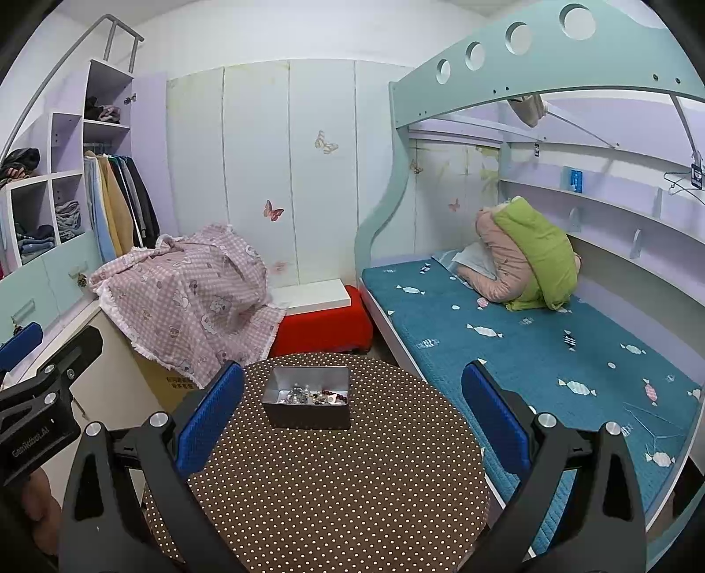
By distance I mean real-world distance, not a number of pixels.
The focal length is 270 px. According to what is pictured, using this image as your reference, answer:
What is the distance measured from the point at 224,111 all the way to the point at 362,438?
1682 millimetres

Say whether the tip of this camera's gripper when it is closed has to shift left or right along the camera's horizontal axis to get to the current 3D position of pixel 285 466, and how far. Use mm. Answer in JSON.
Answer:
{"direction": "left", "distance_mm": 104}

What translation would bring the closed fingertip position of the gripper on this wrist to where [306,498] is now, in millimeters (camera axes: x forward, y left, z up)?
(167, 66, -263)

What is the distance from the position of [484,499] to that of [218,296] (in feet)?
3.660

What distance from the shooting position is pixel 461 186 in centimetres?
170.9

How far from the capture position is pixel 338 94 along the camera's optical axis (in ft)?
4.328

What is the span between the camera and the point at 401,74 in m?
1.321

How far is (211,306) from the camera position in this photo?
1002 mm

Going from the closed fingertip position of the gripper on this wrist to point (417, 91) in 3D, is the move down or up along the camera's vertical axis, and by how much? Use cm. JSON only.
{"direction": "up", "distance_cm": 101.6}

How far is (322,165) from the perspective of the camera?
1.489 metres

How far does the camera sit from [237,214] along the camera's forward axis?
148.5 centimetres

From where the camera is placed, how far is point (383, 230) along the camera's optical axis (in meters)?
1.722

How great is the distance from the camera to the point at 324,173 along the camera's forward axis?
1.508 m

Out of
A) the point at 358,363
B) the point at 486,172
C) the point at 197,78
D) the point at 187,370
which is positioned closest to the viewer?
the point at 358,363

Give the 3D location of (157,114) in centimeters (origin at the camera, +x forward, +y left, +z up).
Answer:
(103.1, 113.7, 100.8)

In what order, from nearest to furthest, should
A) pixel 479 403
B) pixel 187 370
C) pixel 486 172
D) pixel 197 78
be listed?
pixel 479 403
pixel 187 370
pixel 197 78
pixel 486 172

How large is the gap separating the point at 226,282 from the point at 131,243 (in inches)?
22.41

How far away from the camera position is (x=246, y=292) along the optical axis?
1.273 meters

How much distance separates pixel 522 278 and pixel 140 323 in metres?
1.717

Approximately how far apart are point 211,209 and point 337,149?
0.832 metres

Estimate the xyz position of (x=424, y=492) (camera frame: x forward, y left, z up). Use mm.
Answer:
(294, -103, -290)

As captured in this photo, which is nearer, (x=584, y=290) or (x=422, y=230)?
(x=584, y=290)

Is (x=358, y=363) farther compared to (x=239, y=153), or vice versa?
(x=239, y=153)

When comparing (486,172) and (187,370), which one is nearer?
(187,370)

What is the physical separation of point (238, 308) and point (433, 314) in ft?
3.059

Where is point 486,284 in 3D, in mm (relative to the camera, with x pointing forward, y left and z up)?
(1332, -720, 17)

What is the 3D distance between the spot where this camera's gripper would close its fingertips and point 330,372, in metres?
0.366
